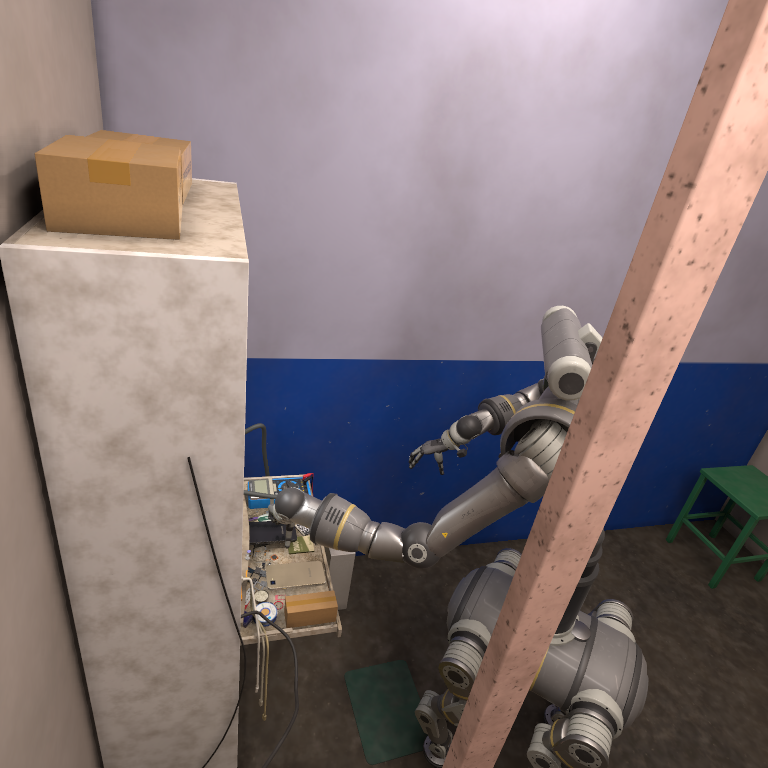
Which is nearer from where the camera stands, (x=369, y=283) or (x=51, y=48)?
(x=51, y=48)

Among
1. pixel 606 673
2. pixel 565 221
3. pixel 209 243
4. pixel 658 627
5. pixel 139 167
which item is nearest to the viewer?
pixel 139 167

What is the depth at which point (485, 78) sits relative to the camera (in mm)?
1466

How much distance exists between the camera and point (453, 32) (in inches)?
54.72

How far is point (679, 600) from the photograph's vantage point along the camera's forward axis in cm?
233.8

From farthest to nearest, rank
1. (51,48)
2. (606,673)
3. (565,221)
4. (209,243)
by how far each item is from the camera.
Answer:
1. (565,221)
2. (606,673)
3. (51,48)
4. (209,243)

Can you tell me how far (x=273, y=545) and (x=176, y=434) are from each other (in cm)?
67.5

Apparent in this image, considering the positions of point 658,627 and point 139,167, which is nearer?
point 139,167

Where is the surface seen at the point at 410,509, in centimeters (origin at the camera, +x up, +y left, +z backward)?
(-52.7, -11.1, -223.6)

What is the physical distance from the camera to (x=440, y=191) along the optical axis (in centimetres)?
159.2

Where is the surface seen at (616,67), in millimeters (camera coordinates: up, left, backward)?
(918, -675, -1544)

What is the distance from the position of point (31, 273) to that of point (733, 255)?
7.333ft

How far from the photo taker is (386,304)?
5.682 feet

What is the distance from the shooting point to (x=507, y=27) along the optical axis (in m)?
1.42

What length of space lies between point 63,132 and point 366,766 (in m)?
1.79

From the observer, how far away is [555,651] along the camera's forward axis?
137.3 cm

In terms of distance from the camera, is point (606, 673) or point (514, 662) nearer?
point (514, 662)

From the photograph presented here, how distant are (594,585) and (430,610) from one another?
0.78 meters

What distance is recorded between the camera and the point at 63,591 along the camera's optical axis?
3.126 ft

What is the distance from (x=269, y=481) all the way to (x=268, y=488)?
0.102 feet

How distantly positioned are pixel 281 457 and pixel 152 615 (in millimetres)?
924

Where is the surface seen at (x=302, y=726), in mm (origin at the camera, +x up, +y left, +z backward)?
(-1067, 254, -1658)

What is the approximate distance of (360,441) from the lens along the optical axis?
1.99 m
